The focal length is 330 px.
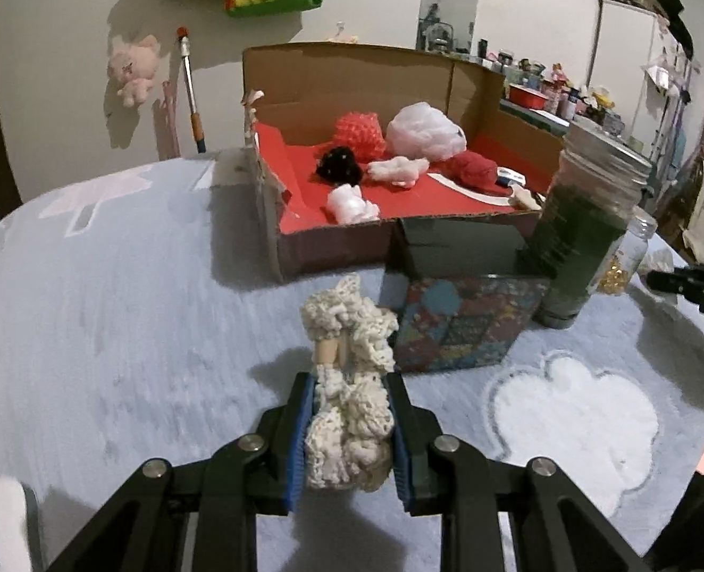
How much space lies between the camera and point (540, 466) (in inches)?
2.45

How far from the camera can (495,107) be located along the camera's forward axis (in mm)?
407

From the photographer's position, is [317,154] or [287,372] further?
[317,154]

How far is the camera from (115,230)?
0.762 ft

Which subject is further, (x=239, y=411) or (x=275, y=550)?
(x=239, y=411)

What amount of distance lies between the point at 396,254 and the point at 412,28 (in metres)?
1.393

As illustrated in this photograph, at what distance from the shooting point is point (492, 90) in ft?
1.302

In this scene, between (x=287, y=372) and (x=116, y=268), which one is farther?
(x=116, y=268)

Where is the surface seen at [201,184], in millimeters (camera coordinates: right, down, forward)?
(-154, -105, 298)

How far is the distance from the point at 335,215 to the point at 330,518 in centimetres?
20.0

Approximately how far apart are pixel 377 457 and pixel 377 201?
233 millimetres

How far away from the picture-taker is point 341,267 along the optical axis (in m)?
0.211

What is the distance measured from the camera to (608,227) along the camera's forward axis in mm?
138

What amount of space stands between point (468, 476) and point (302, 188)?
0.274 metres

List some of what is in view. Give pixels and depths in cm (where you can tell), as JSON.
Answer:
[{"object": "tall green jar", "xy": [586, 229], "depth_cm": 14.7}, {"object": "patterned tin box", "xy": [459, 325], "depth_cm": 13.9}, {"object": "white mesh puff", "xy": [424, 131]}, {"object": "cream crocheted soft toy", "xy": [352, 410], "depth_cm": 9.7}, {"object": "red ball", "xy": [475, 170], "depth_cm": 31.8}, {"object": "red floor", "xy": [468, 204], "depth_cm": 29.9}]

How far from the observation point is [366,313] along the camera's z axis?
0.383 ft

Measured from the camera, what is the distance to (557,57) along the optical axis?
1.235m

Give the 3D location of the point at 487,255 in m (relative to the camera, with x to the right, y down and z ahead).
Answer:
(0.057, -0.013, 0.130)
